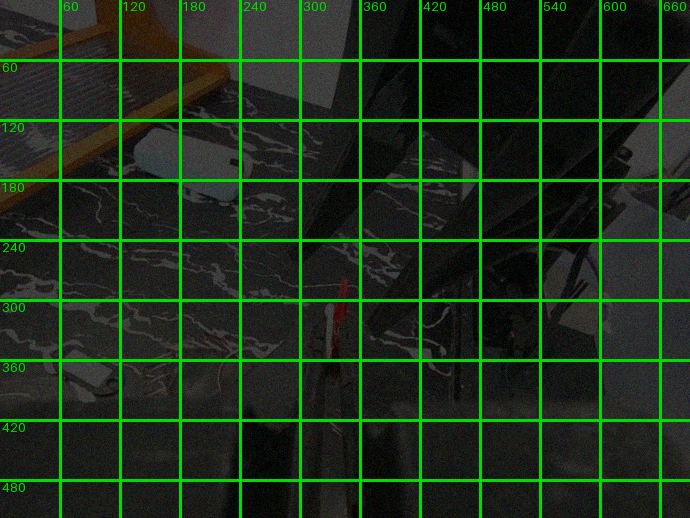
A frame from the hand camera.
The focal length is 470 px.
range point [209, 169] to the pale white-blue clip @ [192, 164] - 0.016 m
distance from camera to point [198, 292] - 0.363 m
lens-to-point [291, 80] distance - 0.645 m
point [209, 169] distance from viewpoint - 0.432 m
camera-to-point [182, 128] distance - 0.513 m
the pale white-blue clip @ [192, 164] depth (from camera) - 0.431 m
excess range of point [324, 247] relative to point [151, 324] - 0.099 m
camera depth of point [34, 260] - 0.347 m
